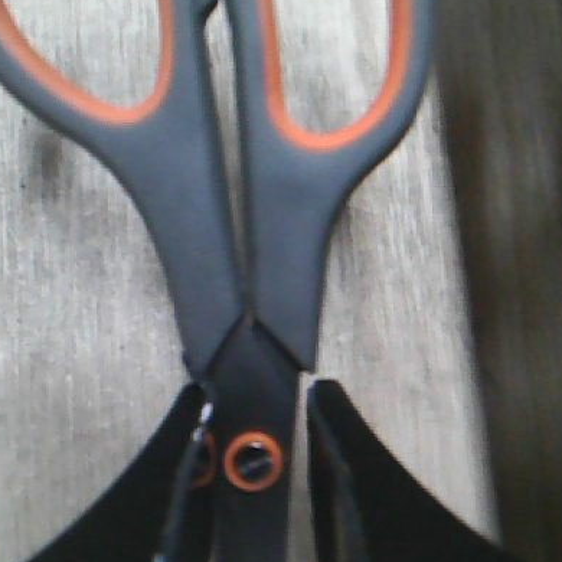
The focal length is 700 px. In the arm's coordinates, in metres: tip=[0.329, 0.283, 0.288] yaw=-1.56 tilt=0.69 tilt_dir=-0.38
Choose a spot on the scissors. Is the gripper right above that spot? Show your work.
Scissors: pixel (205, 490)
Where the gripper would land: (270, 433)
Gap right in the picture ≈ -0.012 m
Gap up in the picture ≈ -0.009 m
Picture right, in the arm's axes = (cos(yaw), sin(yaw)) = (cos(-1.56), sin(-1.56)) = (0.011, -1.000)
Picture up, in the arm's axes = (-sin(yaw), cos(yaw)) = (1.000, 0.011)
Move = gap right · picture right + gap up · picture up = -0.012 · (0.011, -1.000) + (-0.009) · (1.000, 0.011) = (-0.009, 0.012) m
New position = tip + move = (0.329, 0.283) + (-0.009, 0.012) = (0.320, 0.295) m
Length of the move = √((-0.009)² + 0.012²) = 0.015 m
Lined up (within 0.02 m)? 0.015 < 0.02, so yes
